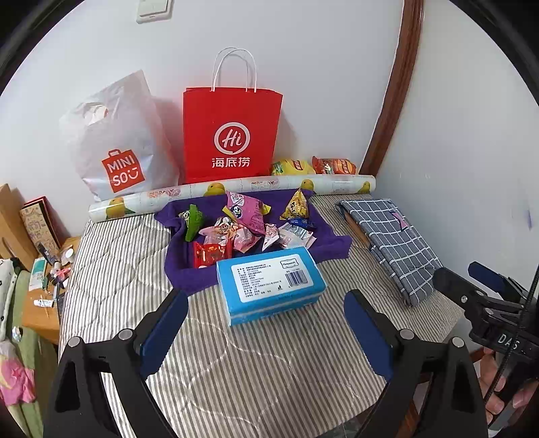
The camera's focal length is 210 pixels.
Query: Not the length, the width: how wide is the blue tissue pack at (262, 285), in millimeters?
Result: Side to side, the width of the blue tissue pack at (262, 285) is about 95 millimeters.
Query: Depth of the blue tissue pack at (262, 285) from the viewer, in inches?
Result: From the lens, the blue tissue pack at (262, 285) is about 11.4 inches away.
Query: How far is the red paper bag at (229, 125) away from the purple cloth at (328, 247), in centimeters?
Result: The straight-line distance between the red paper bag at (229, 125) and the purple cloth at (328, 247) is 34.0 centimeters.
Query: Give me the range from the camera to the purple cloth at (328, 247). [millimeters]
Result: The camera is separated from the purple cloth at (328, 247) by 399 millimeters.
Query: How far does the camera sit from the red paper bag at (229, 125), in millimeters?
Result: In this image, the depth of the red paper bag at (229, 125) is roughly 415 millimeters.
